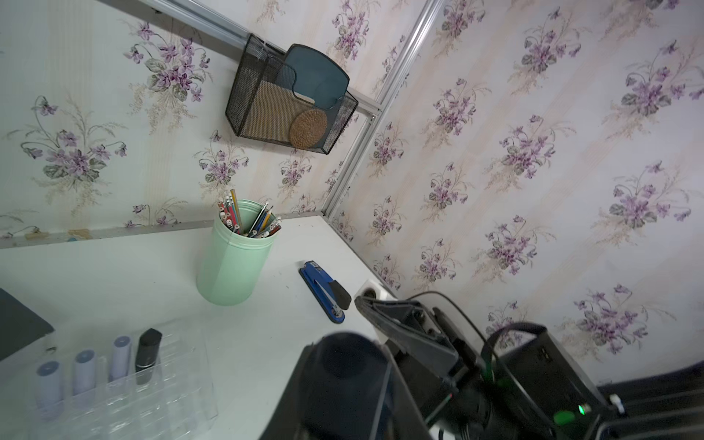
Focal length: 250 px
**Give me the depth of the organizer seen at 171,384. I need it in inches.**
Its depth is about 13.0 in.

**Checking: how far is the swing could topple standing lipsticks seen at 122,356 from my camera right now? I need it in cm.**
Around 25.8 cm.

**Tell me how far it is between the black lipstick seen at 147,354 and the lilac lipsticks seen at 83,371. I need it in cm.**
About 5.0 cm apart.

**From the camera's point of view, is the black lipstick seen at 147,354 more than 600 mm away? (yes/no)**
no

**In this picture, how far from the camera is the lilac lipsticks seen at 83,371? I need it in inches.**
It's roughly 9.2 in from the lens.

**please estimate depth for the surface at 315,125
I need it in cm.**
About 56.3 cm from the camera.

